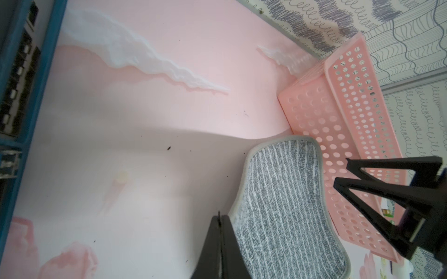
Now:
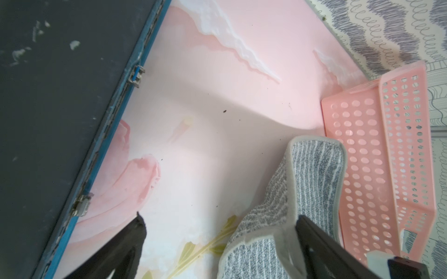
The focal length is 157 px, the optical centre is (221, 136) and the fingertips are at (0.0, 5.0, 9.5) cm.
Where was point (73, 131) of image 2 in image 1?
out of view
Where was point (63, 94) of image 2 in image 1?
out of view
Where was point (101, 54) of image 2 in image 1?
out of view
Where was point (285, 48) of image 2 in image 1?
[225, 54]
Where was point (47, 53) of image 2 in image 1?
out of view
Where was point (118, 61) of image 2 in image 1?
out of view
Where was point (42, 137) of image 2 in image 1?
out of view
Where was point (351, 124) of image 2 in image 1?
[311, 114]
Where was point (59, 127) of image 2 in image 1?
out of view
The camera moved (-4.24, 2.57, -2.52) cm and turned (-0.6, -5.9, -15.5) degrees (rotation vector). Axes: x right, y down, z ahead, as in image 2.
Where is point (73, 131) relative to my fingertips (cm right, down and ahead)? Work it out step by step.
Same point in image 1: out of view, so can't triangulate
Depth by eye ~ 9.3 cm
Right of the camera = (x - centre x) * depth / focal length = (73 - 221) * 9.3 / 157 = -8.8 cm
Down from the camera = (y - centre y) * depth / focal length = (131 - 136) * 9.3 / 157 = -0.3 cm
Offset = (right, down, depth) - fingertips = (-8.8, -0.3, 9.3) - (0.0, 5.0, 9.5) = (-8.8, -5.3, -0.2) cm
Between the fingers? no
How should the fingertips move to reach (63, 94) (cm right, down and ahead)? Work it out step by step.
Same point in image 1: out of view, so can't triangulate
Depth by eye ~ 9.1 cm
Right of the camera = (x - centre x) * depth / focal length = (63 - 221) * 9.1 / 157 = -9.2 cm
Down from the camera = (y - centre y) * depth / focal length = (94 - 136) * 9.1 / 157 = -2.4 cm
Offset = (right, down, depth) - fingertips = (-9.2, -2.4, 9.1) - (0.0, 5.0, 9.5) = (-9.2, -7.4, -0.4) cm
Between the fingers? no
